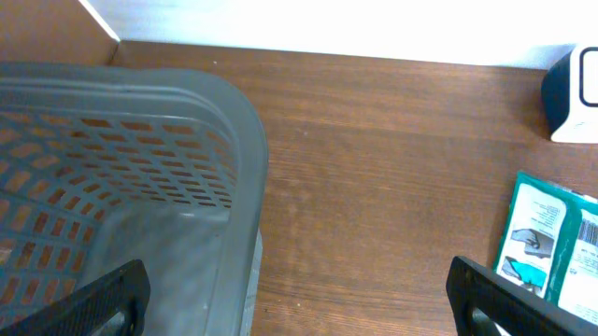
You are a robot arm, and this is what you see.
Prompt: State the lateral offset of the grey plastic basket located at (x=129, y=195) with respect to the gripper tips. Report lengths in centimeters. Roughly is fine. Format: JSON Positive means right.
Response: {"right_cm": -24}

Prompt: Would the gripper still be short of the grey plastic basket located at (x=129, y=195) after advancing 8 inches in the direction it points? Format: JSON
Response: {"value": true}

